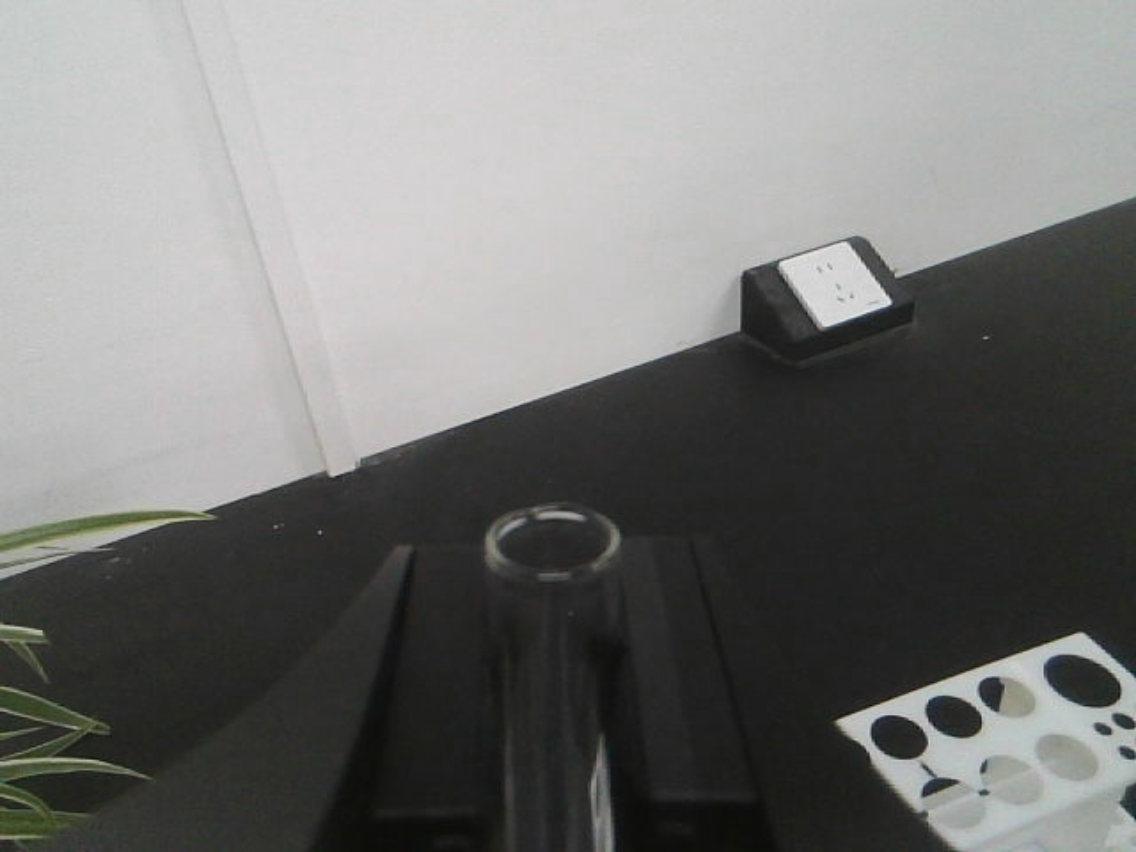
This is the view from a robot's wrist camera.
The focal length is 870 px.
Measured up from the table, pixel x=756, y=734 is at 37.4 cm.
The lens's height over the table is 44.2 cm.
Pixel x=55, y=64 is 36.7 cm above the table.
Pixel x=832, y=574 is 0.0 cm above the table.
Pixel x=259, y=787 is 38.3 cm above the table.
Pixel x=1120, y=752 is 9.6 cm above the table.
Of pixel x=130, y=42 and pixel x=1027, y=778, pixel x=1027, y=778 is lower.
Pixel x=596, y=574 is 37.5 cm above the table.
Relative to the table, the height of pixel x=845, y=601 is 0.0 cm.
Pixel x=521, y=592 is 37.5 cm above the table.
